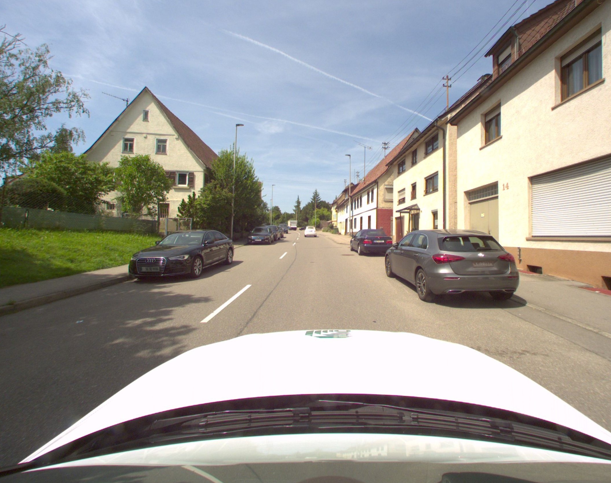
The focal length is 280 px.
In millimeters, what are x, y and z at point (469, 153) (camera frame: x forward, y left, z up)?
(11485, -7176, 3786)

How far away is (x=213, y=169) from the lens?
24.2 metres

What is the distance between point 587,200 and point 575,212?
0.42 metres

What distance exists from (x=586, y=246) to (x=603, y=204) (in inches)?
40.5

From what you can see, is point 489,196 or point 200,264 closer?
point 200,264

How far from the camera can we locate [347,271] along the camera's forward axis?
30.0 ft

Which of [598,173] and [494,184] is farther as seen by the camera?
[494,184]

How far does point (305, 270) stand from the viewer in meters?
9.70

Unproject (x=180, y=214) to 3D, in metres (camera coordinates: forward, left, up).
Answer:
(22.36, 9.58, 2.14)

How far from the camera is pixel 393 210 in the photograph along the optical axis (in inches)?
909

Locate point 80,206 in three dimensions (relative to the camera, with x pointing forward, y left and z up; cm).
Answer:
(1685, 1280, 205)

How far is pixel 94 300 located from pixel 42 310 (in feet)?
2.63

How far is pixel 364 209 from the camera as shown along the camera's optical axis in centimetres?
2884

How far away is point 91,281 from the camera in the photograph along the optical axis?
7806 mm

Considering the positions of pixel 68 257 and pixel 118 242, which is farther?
pixel 118 242

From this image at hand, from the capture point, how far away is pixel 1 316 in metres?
5.43

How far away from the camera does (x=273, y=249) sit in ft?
59.3

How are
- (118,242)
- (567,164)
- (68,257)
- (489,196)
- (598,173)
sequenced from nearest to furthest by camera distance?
(598,173), (567,164), (68,257), (489,196), (118,242)

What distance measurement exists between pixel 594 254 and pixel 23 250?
15.2m

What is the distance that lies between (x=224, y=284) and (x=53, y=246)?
256 inches

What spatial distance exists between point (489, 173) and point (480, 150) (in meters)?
1.23

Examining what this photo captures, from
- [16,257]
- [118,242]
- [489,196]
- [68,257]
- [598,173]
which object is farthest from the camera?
[118,242]

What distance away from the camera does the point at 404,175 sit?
20255 mm
